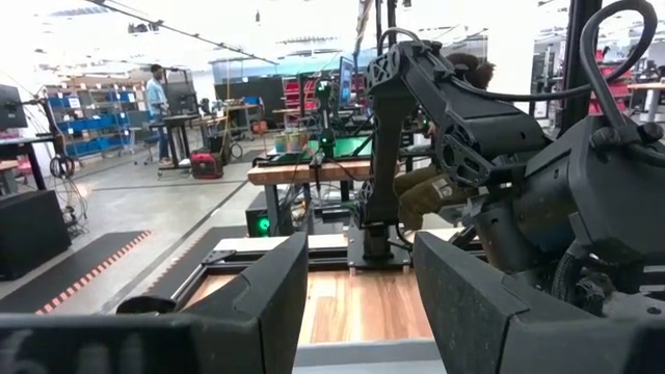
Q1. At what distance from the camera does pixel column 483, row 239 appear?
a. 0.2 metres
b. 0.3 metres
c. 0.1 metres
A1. b

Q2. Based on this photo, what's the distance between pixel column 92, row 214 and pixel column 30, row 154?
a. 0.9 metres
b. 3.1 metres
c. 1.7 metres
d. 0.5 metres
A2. a

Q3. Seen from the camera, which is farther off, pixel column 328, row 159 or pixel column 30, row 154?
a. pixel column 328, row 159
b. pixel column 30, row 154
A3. b

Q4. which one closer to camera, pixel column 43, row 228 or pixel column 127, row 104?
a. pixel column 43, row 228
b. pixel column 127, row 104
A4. a

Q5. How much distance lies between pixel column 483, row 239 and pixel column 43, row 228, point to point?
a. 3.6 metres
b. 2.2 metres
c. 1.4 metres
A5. a

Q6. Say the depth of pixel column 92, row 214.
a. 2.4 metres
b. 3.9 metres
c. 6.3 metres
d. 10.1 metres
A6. b

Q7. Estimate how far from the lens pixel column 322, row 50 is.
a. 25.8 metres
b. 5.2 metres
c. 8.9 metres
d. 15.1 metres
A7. b

